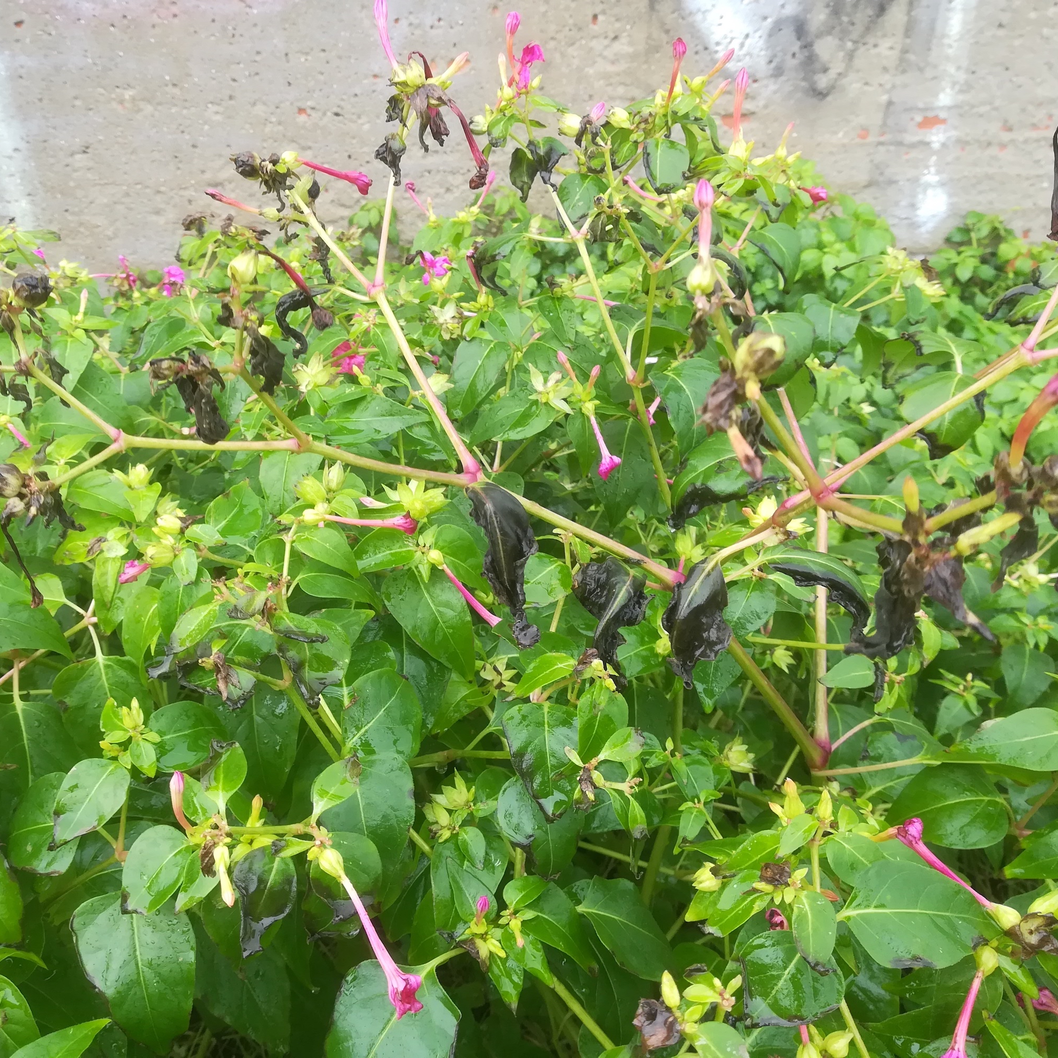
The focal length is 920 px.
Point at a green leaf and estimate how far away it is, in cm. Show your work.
Position in the image: (914, 916)
Edge pixels: (851, 899), (995, 936)
Apparent size = √((995 − 851)² + (936 − 899)²) = 149 px
Physical size ≈ 4.3 cm
Depth = focal length × physical size / apparent size = 920 × 4.3 / 149 = 26.6 cm
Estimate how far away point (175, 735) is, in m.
0.311
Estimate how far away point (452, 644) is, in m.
0.318
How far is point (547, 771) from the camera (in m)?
0.306
